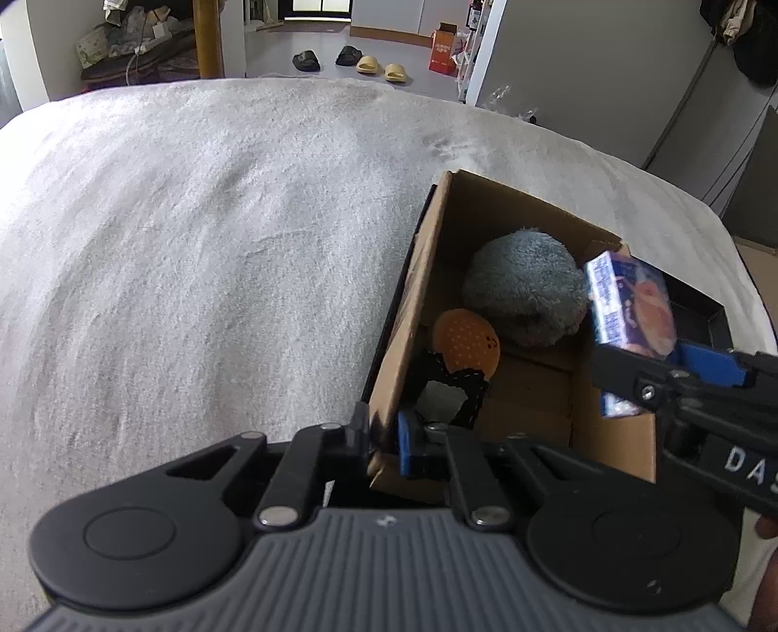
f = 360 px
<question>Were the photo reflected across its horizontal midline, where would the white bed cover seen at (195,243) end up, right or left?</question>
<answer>Left</answer>
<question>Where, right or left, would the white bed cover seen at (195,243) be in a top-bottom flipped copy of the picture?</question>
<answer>Left</answer>
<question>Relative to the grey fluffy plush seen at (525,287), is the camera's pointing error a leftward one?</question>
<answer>Yes</answer>
